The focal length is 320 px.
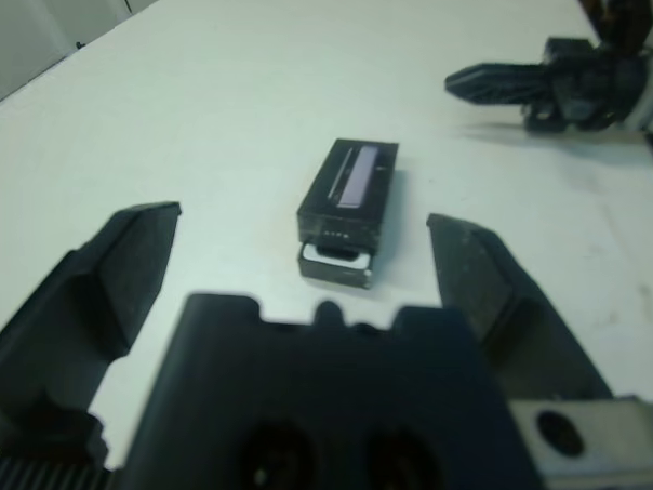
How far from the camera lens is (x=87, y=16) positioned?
85.02 inches

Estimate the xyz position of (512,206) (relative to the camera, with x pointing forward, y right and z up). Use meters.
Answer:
(0.251, 0.140, 0.030)

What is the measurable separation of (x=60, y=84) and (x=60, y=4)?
98.71 inches

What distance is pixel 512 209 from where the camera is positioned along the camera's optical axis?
24.9 centimetres

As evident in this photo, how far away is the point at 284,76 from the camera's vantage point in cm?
41.1

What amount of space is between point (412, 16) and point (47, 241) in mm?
566

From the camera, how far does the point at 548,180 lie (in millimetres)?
265

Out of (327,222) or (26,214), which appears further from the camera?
(26,214)

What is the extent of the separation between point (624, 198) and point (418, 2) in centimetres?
46.8

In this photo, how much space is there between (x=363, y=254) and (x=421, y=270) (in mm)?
43

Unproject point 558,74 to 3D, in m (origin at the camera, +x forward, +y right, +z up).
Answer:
(0.247, 0.174, 0.128)

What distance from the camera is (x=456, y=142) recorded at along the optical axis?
0.995 feet

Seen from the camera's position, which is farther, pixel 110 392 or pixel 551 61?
pixel 551 61

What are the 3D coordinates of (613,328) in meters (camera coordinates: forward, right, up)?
(0.190, 0.162, -0.047)

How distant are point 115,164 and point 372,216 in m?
0.289

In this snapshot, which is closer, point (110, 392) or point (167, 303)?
point (110, 392)

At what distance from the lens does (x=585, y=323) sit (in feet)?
0.633

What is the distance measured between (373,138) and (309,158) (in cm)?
6.6

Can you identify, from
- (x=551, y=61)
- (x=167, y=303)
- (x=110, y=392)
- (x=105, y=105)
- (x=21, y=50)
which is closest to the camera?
(x=110, y=392)

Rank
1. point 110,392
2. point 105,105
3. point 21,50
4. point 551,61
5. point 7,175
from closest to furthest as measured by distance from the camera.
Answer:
point 110,392 < point 551,61 < point 7,175 < point 105,105 < point 21,50

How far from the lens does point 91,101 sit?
16.43 inches

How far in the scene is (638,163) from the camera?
270mm

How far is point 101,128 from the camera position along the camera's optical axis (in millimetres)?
370
